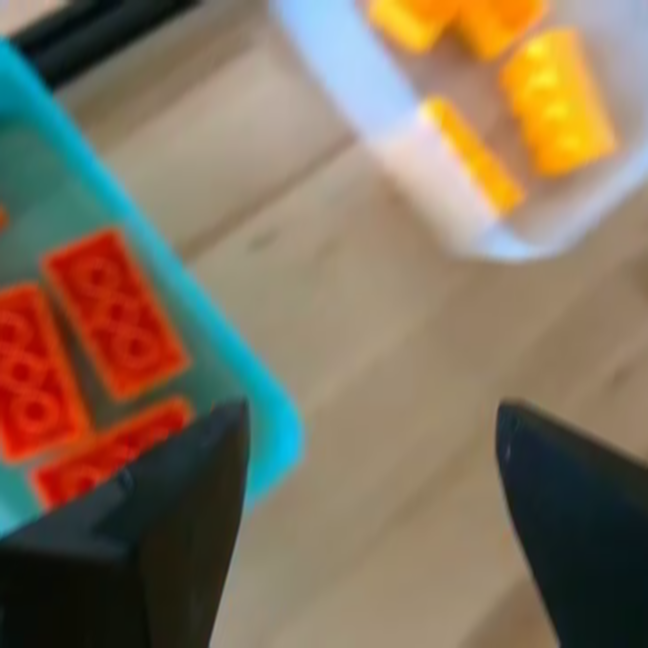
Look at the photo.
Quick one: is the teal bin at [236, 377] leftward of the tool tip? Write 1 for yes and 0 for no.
1

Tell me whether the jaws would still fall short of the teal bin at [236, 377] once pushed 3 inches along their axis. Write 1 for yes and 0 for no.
1

